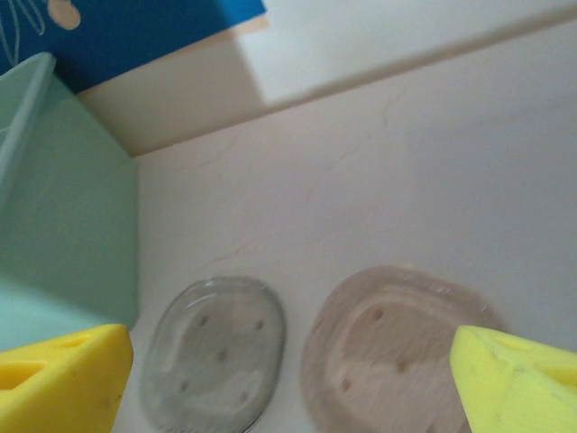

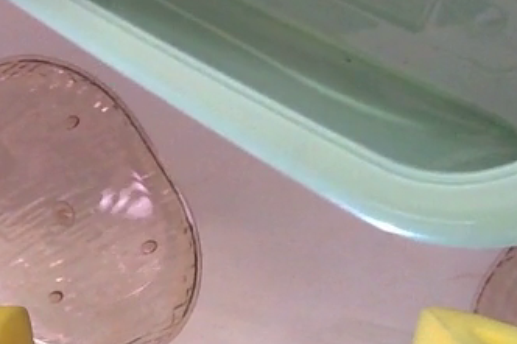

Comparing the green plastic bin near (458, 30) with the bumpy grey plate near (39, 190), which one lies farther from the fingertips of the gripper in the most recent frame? The bumpy grey plate.
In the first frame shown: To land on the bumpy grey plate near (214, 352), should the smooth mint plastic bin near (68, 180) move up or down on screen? Down.
